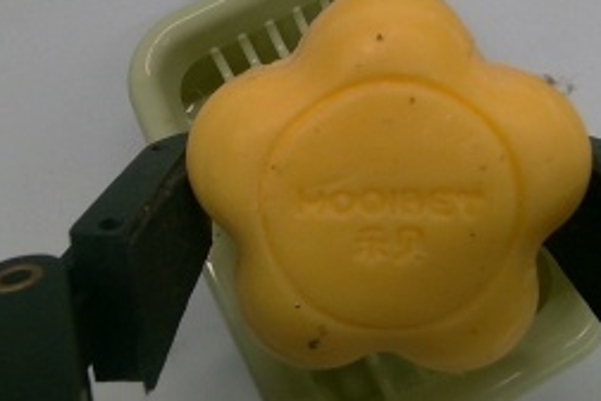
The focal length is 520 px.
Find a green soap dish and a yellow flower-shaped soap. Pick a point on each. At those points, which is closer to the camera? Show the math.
Green soap dish: at (234, 32), depth ≈ 14.6 cm
Yellow flower-shaped soap: at (389, 163), depth ≈ 6.9 cm
Compare the depths: 6.9 < 14.6
Answer: yellow flower-shaped soap
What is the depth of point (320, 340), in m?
0.07
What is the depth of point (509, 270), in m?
0.07
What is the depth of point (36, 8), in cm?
18.0
